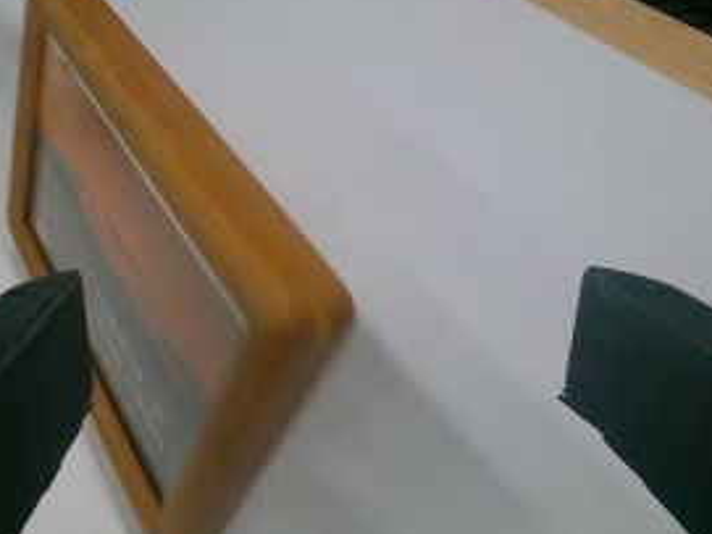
Question: Less than 26cm from the camera: is that where point (529, 69) is?
A. Yes
B. No
Answer: B. No

Question: Point (130, 251): more than 7cm from the lens or not?
A. No
B. Yes
Answer: B. Yes

Question: Compute the depth of point (474, 369) in camera coordinates.
A. 24.5cm
B. 36.2cm
Answer: A. 24.5cm

Question: Estimate depth: point (461, 24).
A. 37.9cm
B. 95.9cm
C. 60.3cm
Answer: A. 37.9cm

Question: Give the depth of point (69, 303) relative to the camera.
A. 4.8cm
B. 7.9cm
Answer: B. 7.9cm

Question: I'd like the distance from the camera to point (300, 516).
A. 10.8cm
B. 20.5cm
Answer: B. 20.5cm

Question: Along the viewing direction, how far away is point (697, 277)?
A. 28.6cm
B. 17.3cm
Answer: A. 28.6cm

